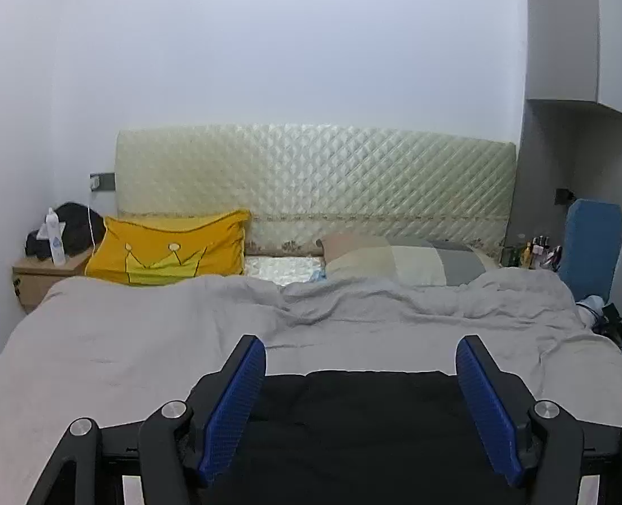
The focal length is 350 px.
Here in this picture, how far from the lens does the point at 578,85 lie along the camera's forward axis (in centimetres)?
91.6

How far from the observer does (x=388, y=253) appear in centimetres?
120.3

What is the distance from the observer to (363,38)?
1263 mm

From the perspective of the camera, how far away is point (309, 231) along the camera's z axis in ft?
4.680

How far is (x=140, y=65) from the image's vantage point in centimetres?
126.7

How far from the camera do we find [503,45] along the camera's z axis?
49.33 inches

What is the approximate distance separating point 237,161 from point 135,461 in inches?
53.52

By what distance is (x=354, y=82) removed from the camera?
1.326 m

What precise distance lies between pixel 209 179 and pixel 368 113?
708 millimetres

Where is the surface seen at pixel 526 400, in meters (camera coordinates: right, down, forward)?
(0.055, 0.040, 0.073)

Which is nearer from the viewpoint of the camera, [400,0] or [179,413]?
[179,413]

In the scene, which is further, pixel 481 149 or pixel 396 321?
pixel 481 149

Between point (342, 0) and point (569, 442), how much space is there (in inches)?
63.26

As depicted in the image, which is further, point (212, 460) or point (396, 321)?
point (396, 321)

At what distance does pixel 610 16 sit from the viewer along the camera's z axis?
27.24 inches

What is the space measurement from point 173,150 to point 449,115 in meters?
1.196

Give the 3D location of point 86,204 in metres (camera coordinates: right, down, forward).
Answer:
(-1.130, -0.229, 1.467)

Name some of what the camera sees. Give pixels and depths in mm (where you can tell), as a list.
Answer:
- yellow pillow (170, 248): 1234 mm
- quilted cream headboard (311, 175): 1372 mm
- bed (102, 350): 745 mm
- nightstand (37, 279)
